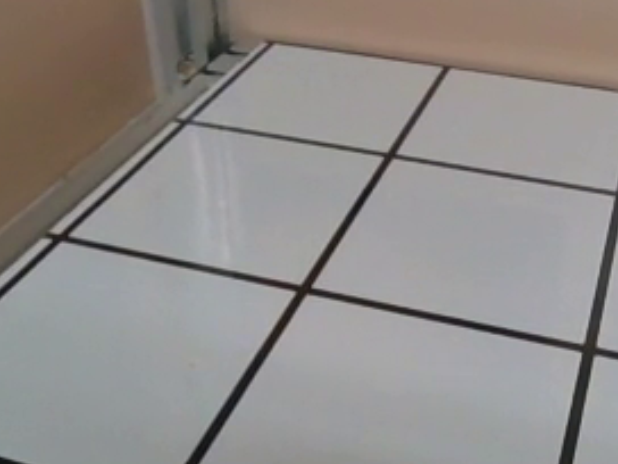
Find the depth of the spot at (541,137). Use mm.
405 mm
The spot at (303,17) is how far from the camera? Use mm.
527 mm
Need depth of the spot at (248,301) from the camera. Use mm.
315 mm
From this vantage point, how far off is the spot at (339,249)? Use mm.
337 mm
Tell me the distance between the camera and the spot at (464,328). Use mm.
297 mm
